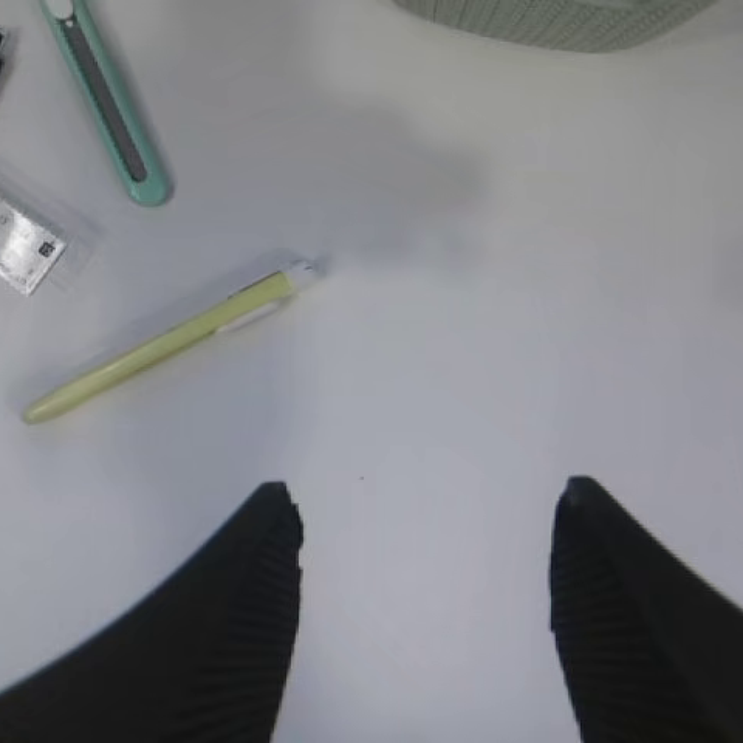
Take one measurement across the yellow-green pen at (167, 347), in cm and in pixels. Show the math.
True size ~ 12.6 cm
Opposite edges: (28, 422), (316, 268)
Apparent size = sqrt((316 - 28)**2 + (422 - 268)**2) = 327 px
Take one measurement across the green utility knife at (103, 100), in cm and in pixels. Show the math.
True size ~ 1.5 cm
Opposite edges: (90, 107), (125, 90)
Apparent size = sqrt((125 - 90)**2 + (107 - 90)**2) = 39 px
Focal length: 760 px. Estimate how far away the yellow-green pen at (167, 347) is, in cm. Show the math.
Depth = focal length * true size / apparent size = 760 * 12.6 / 327 = 29.3 cm
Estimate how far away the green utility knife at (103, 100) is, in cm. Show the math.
Depth = focal length * true size / apparent size = 760 * 1.5 / 39 = 29.2 cm
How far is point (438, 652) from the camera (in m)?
0.33
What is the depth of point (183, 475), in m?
0.32
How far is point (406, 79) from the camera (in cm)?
32.4
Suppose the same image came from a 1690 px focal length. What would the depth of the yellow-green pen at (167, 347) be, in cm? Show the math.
Depth = focal length * true size / apparent size = 1690 * 12.6 / 327 = 65.1 cm
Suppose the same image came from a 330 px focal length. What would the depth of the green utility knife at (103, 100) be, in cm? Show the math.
Depth = focal length * true size / apparent size = 330 * 1.5 / 39 = 12.7 cm
